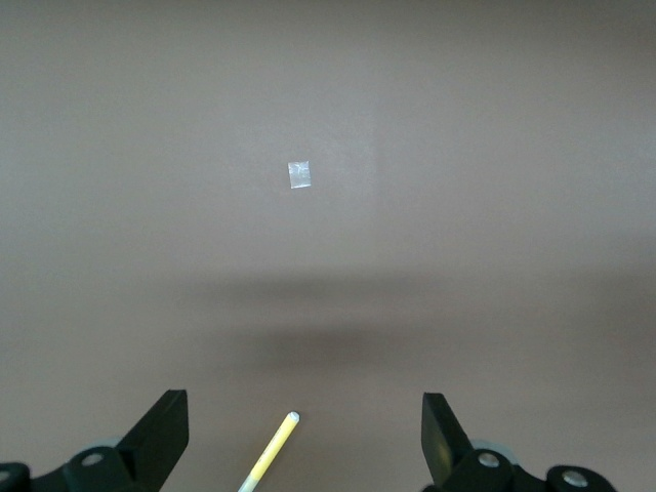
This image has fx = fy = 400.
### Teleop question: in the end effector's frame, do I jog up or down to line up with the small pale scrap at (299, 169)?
up

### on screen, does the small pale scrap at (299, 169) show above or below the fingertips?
above

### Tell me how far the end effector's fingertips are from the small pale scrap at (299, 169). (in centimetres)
34.4

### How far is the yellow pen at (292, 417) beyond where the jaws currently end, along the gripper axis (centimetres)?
31.5

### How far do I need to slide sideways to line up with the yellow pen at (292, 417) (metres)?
left: 0.038

